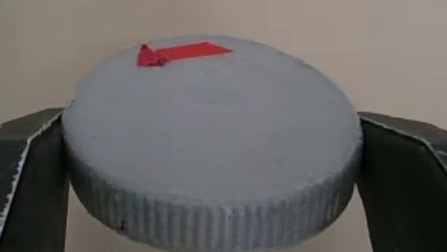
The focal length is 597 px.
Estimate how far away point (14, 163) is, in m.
0.073
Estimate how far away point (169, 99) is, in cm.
9.6
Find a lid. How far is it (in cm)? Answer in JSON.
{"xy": [213, 140], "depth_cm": 8.6}
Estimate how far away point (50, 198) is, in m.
0.084
